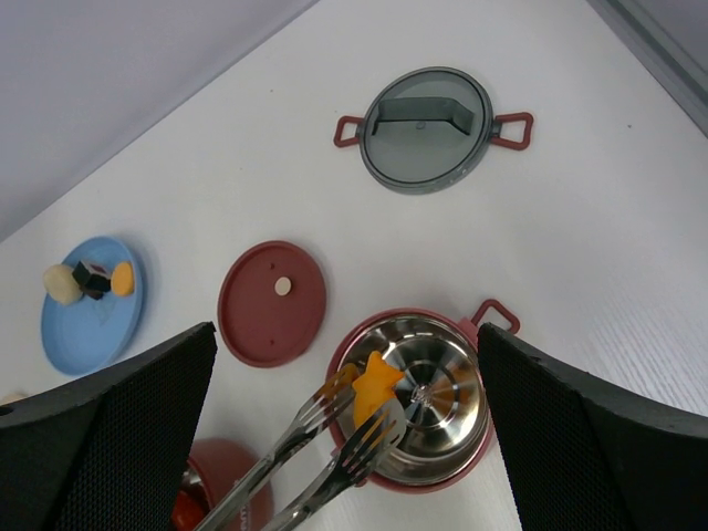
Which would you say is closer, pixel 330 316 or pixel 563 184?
pixel 563 184

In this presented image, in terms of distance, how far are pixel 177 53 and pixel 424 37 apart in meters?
0.350

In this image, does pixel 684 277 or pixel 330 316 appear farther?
pixel 330 316

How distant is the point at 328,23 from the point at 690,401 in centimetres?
57.3

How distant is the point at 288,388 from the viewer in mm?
467

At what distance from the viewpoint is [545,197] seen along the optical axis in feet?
1.315

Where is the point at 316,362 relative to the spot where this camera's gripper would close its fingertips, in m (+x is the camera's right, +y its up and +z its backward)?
(-0.035, -0.078, -0.310)

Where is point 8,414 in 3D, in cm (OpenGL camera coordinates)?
(-6.0, -2.5, -7.4)

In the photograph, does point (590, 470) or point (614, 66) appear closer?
point (590, 470)

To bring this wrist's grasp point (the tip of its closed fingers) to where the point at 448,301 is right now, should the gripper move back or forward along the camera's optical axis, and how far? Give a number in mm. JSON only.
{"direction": "forward", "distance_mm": 268}

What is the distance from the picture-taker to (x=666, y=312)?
0.341 meters

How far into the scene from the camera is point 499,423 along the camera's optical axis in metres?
0.127

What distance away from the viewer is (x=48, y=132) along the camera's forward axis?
64.6 cm

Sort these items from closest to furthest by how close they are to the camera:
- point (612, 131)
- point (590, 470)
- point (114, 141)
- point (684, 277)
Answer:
point (590, 470), point (684, 277), point (612, 131), point (114, 141)

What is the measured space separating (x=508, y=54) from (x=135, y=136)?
0.574m

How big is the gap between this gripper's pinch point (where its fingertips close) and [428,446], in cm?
25.6

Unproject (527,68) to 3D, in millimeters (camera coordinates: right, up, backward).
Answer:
(177, 206, -439)

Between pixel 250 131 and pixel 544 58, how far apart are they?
367mm

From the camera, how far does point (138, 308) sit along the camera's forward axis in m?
0.577

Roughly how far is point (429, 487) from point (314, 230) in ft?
0.958

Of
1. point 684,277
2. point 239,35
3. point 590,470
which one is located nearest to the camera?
point 590,470

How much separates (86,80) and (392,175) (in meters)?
0.465

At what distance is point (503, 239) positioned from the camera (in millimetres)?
409

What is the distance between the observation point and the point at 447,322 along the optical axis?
0.351 metres

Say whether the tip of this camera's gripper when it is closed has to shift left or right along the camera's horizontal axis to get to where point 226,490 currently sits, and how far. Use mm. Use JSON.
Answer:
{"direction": "left", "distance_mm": 110}

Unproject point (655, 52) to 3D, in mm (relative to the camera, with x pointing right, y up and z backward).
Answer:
(280, 201, -398)

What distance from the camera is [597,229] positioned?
14.82 inches
